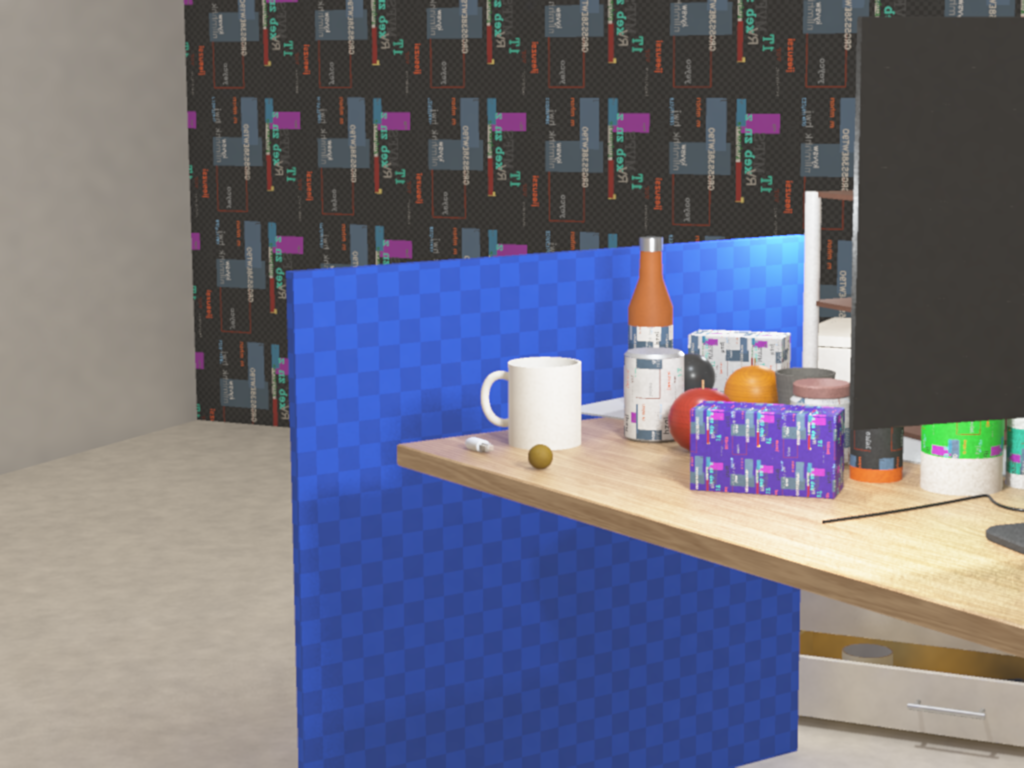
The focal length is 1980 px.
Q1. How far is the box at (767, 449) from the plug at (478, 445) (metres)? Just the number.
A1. 0.40

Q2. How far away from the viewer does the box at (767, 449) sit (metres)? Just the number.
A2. 2.13

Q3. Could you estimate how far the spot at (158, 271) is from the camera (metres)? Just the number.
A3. 6.11

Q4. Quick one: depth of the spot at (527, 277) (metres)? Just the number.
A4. 2.82

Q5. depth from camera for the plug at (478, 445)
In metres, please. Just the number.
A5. 2.39

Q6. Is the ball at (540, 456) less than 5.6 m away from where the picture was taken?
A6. Yes.

